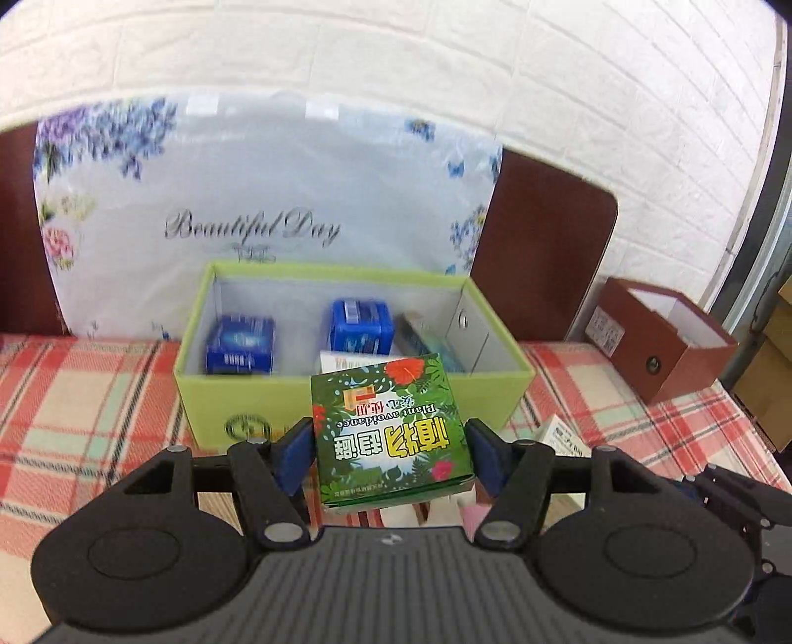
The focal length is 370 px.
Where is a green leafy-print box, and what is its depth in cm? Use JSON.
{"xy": [389, 430], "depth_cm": 13.3}
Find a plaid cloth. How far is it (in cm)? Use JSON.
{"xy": [86, 410], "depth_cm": 24.9}
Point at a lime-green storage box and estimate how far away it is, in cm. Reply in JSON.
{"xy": [226, 410], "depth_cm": 23.4}
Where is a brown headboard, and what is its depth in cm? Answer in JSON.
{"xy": [545, 236], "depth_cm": 40.7}
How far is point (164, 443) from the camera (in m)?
0.25
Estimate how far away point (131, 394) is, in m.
0.28
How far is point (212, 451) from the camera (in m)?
0.26
